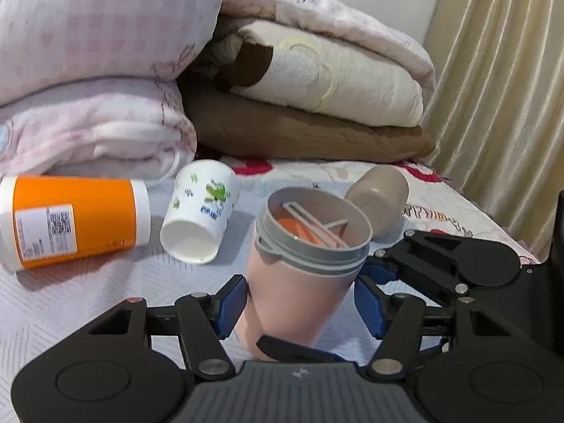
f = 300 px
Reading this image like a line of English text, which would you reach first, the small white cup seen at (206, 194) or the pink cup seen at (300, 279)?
the small white cup

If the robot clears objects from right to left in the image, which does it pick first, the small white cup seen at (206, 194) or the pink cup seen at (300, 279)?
the pink cup

